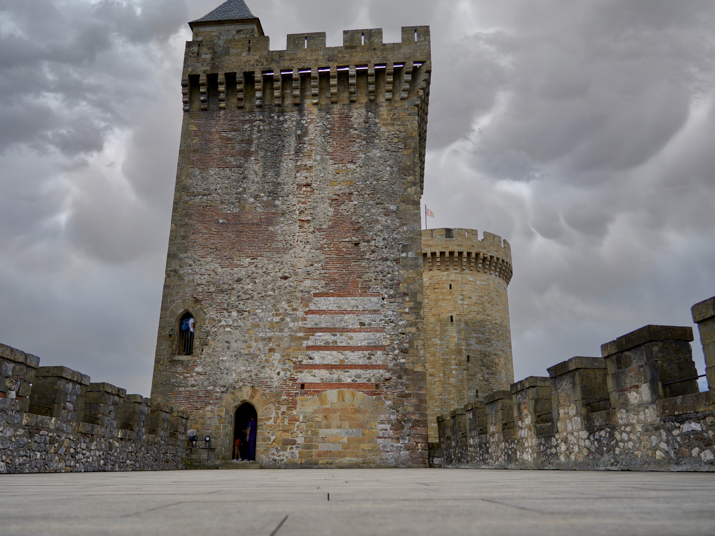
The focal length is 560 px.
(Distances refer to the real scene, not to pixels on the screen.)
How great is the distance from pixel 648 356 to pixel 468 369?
64.6 ft

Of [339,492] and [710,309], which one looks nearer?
[339,492]

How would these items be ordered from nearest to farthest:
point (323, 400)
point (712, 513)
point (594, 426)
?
point (712, 513), point (594, 426), point (323, 400)

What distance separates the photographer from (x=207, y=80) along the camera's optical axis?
657 inches

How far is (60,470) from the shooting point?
7685 mm

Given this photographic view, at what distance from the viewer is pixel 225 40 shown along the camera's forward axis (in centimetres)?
1706

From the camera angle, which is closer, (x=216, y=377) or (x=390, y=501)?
(x=390, y=501)

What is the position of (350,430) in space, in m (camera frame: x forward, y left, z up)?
(13.70, 0.18, -3.98)

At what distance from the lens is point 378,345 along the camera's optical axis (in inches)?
563

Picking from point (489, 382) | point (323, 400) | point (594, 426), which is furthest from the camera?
point (489, 382)

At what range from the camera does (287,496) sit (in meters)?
2.53

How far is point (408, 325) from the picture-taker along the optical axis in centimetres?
1438

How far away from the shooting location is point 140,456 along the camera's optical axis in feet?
34.3

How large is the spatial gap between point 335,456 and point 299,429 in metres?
1.12

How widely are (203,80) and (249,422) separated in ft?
33.0

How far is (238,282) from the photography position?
15119 millimetres

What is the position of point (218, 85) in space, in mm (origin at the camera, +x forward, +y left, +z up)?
(16603, 4176, 5482)

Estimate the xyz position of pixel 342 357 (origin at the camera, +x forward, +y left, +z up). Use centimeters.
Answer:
(1428, 39, -229)

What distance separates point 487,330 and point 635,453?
67.2ft

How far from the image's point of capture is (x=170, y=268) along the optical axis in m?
15.3

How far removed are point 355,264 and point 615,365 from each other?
9083 mm

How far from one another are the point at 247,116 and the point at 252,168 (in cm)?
178

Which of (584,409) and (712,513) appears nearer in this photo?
(712,513)
